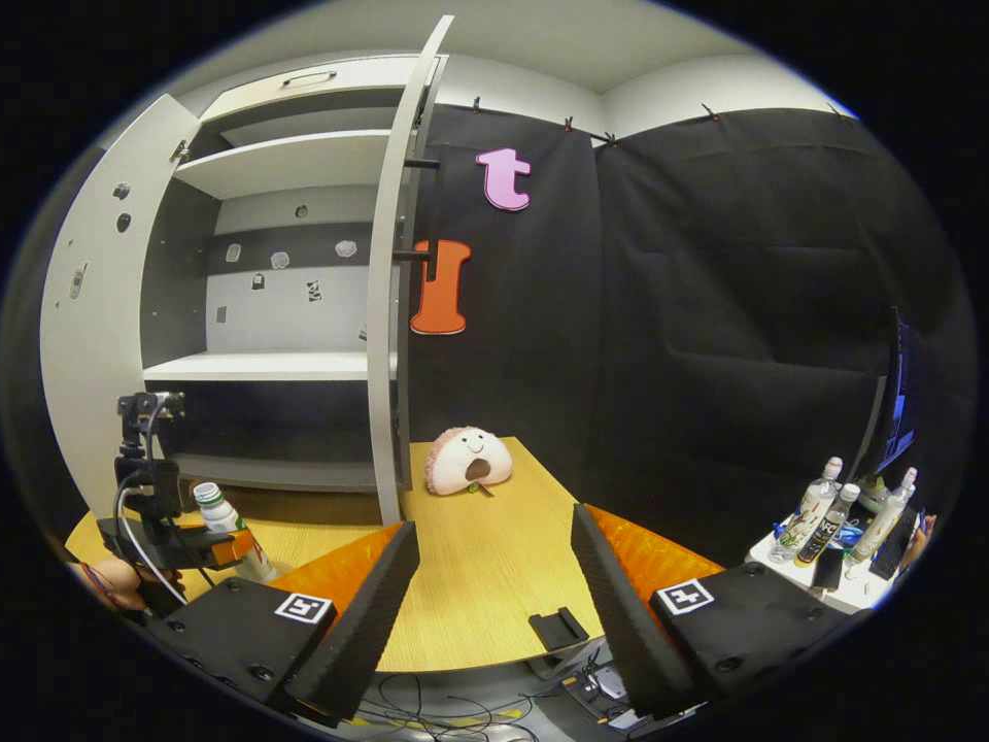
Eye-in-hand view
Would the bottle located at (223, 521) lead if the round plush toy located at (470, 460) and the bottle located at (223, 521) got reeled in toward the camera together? yes
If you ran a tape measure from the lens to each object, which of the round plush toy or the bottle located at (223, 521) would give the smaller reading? the bottle
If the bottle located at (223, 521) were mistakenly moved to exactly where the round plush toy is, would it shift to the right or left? right
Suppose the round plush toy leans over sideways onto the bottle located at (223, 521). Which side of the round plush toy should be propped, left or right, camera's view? left
